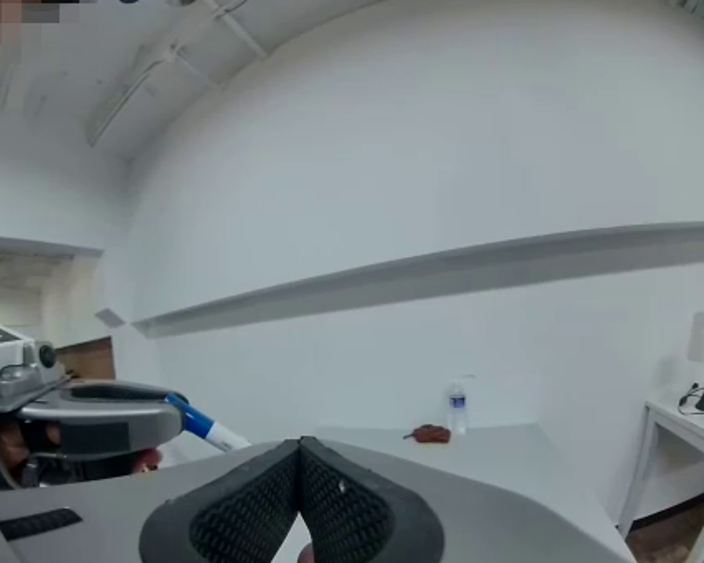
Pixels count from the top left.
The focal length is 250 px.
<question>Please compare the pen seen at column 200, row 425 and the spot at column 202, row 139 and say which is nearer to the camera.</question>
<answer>the pen seen at column 200, row 425</answer>
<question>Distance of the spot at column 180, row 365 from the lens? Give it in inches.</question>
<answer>roughly 52.5in</answer>
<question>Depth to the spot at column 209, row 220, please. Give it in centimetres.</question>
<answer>roughly 119.3cm</answer>
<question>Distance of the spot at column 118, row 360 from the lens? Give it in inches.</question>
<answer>roughly 54.3in</answer>
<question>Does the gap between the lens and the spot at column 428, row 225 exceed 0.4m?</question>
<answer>yep</answer>
